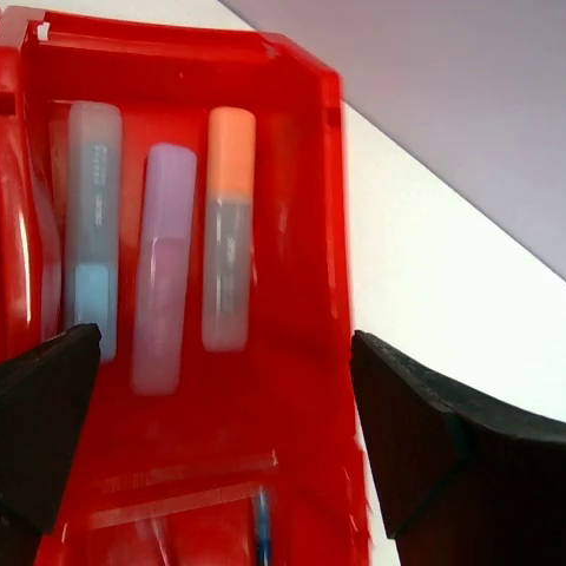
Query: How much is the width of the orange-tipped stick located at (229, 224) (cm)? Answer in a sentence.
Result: The orange-tipped stick located at (229, 224) has a width of 2.2 cm.
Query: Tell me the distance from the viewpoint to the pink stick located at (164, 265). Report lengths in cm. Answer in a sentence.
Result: The z-distance from the camera to the pink stick located at (164, 265) is 21.8 cm.
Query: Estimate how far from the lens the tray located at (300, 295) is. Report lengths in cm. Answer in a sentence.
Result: The distance from the camera to the tray located at (300, 295) is 19.9 cm.
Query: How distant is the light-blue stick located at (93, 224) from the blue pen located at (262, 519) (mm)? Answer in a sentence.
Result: The segment joining the blue pen located at (262, 519) and the light-blue stick located at (93, 224) has a length of 171 mm.
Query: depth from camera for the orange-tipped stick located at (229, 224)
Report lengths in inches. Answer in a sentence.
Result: From the viewpoint of this photo, the orange-tipped stick located at (229, 224) is 8.8 in away.
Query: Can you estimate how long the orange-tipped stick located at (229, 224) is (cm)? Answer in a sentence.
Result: The actual length of the orange-tipped stick located at (229, 224) is close to 11.8 cm.
